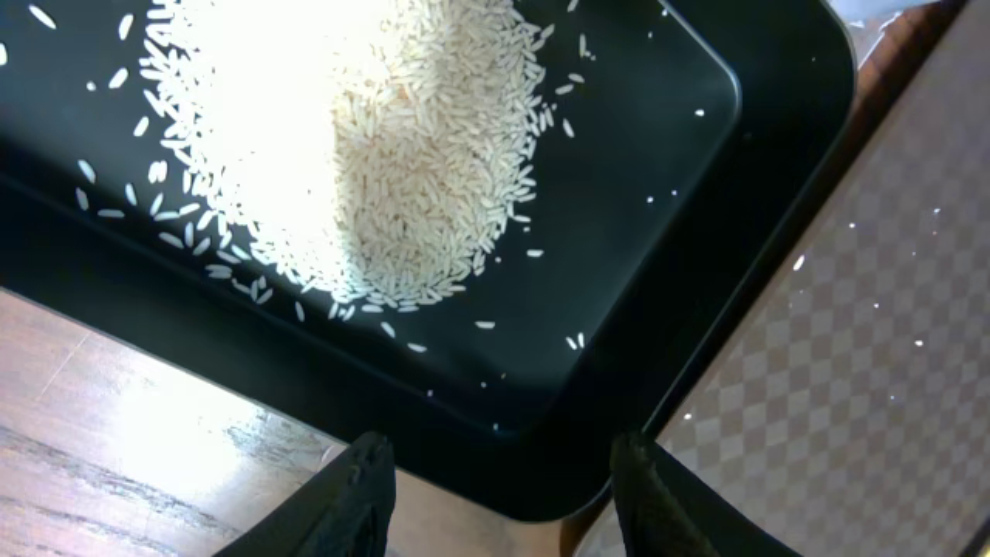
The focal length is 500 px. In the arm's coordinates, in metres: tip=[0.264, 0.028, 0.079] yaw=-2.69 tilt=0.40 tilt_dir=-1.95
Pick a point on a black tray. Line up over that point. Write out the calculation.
Black tray: pixel (644, 280)
Going straight down, the gripper lands at: (421, 328)
Offset right in the image ≈ 0.087 m
Offset up in the image ≈ 0.014 m
Image right, in the arm's axes = (cos(yaw), sin(yaw)) = (cos(-2.69), sin(-2.69)) = (-0.900, -0.436)
Image up, in the arm's axes = (-sin(yaw), cos(yaw)) = (0.436, -0.900)
Move = offset right × image right + offset up × image up = 0.087 × (-0.900, -0.436) + 0.014 × (0.436, -0.900) = (-0.072, -0.051) m
Target = tip + move = (0.264, 0.028) + (-0.072, -0.051) = (0.192, -0.023) m
Distance to move = √((-0.072)² + (-0.051)²) = 0.088 m
Already lined up (within 0.02 m)? 0.088 ≥ 0.02, so no
